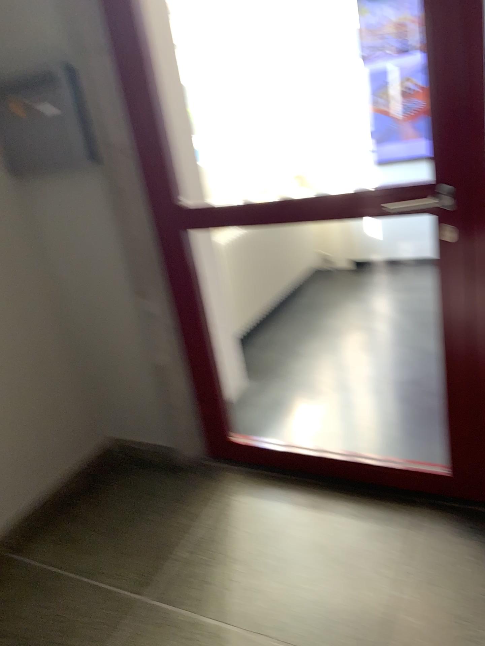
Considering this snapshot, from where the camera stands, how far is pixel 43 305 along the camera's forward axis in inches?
87.3

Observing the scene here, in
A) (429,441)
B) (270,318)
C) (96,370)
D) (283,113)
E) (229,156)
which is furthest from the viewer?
(283,113)

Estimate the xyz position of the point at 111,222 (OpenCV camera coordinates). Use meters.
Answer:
(-0.49, -0.37, 2.01)

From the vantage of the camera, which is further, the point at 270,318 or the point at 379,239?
the point at 379,239

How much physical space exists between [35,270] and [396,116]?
9.52ft

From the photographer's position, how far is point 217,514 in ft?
6.63

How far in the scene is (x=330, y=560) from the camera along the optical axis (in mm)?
1728

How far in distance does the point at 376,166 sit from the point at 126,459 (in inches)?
114

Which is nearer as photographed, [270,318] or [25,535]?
[25,535]

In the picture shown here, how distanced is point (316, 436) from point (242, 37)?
126 inches

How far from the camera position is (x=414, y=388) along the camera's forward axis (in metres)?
2.60

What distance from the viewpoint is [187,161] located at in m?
2.52

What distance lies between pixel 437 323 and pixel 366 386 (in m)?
1.11

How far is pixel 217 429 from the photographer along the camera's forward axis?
2.29 m

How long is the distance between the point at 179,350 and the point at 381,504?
952 millimetres

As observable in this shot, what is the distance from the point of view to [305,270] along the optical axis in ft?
14.3

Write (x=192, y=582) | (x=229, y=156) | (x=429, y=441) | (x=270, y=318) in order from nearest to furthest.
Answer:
(x=192, y=582)
(x=429, y=441)
(x=270, y=318)
(x=229, y=156)

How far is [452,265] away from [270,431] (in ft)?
4.06

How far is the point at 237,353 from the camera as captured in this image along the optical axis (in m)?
3.19

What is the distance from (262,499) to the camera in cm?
206

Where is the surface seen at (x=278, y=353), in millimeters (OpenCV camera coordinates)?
(205, 192, 3215)

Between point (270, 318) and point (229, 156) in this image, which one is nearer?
point (270, 318)

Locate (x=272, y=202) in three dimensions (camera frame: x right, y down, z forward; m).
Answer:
(0.10, -0.39, 1.75)
